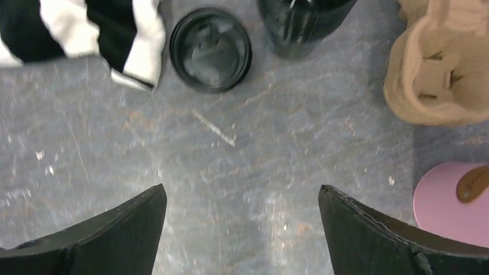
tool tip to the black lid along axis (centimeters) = 23.1
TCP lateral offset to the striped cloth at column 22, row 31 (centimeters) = 25.4 to the left
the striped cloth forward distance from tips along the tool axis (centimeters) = 23.7
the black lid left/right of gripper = left
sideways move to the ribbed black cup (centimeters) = 4.8 to the right
